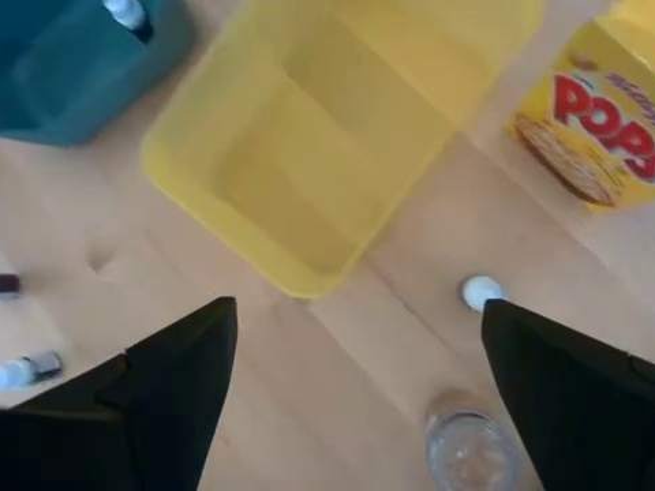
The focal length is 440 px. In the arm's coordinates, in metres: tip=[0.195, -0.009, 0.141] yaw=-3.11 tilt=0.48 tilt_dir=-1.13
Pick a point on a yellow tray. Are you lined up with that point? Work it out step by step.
Yellow tray: at (339, 123)
Where the gripper would land: (395, 294)
Gap right in the image ≈ -0.034 m
Gap up in the image ≈ 0.107 m
Image right, in the arm's axes = (cos(yaw), sin(yaw)) = (cos(-3.11), sin(-3.11)) = (-1.000, -0.032)
Image up, in the arm's axes = (-sin(yaw), cos(yaw)) = (0.032, -1.000)
Move = gap right × image right + gap up × image up = -0.034 × (-1.000, -0.032) + 0.107 × (0.032, -1.000) = (0.037, -0.106) m
Target = tip + move = (0.195, -0.009) + (0.037, -0.106) = (0.232, -0.115) m
Distance to move = √(0.037² + (-0.106)²) = 0.112 m
Lined up (within 0.02 m)? 0.112 ≥ 0.02, so no
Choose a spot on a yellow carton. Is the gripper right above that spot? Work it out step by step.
Yellow carton: at (632, 94)
Where the gripper would land: (395, 294)
Gap right in the image ≈ 0.087 m
Gap up in the image ≈ 0.073 m
Image right, in the arm's axes = (cos(yaw), sin(yaw)) = (cos(-3.11), sin(-3.11)) = (-1.000, -0.032)
Image up, in the arm's axes = (-sin(yaw), cos(yaw)) = (0.032, -1.000)
Move = gap right × image right + gap up × image up = 0.087 × (-1.000, -0.032) + 0.073 × (0.032, -1.000) = (-0.085, -0.076) m
Target = tip + move = (0.195, -0.009) + (-0.085, -0.076) = (0.110, -0.085) m
Distance to move = √((-0.085)² + (-0.076)²) = 0.114 m
Lined up (within 0.02 m)? 0.114 ≥ 0.02, so no
